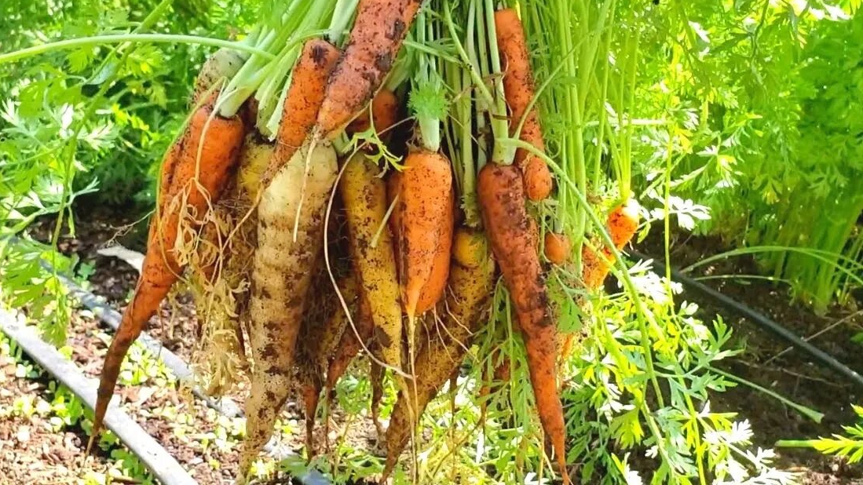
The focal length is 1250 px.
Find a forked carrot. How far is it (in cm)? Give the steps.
Location: (176, 191)
Edge pixels: (88, 448), (215, 92)
Size in the image = sqrt((215 - 88)^2 + (448 - 92)^2) = 378 px
True size: about 19.0 cm
Depth = focal length * true size / size in the image = 1250 * 19.0 / 378 = 62.8 cm
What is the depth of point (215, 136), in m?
0.595
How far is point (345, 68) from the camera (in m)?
0.546
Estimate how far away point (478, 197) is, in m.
0.586
